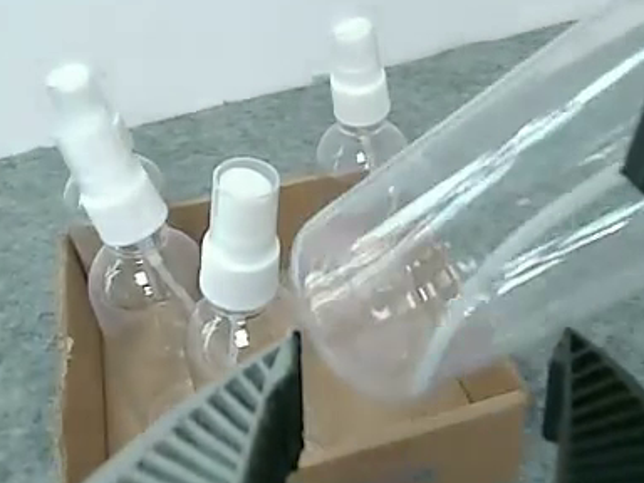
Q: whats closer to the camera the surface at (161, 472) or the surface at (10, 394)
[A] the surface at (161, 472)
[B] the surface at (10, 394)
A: A
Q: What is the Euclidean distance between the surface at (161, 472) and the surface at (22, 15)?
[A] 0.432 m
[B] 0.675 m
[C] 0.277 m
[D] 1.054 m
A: A
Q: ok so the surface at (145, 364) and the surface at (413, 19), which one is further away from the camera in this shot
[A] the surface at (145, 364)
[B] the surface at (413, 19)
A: B
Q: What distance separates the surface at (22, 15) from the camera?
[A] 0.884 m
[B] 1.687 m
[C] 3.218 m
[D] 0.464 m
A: D
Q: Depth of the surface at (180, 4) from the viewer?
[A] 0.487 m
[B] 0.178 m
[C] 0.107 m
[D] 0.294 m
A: A
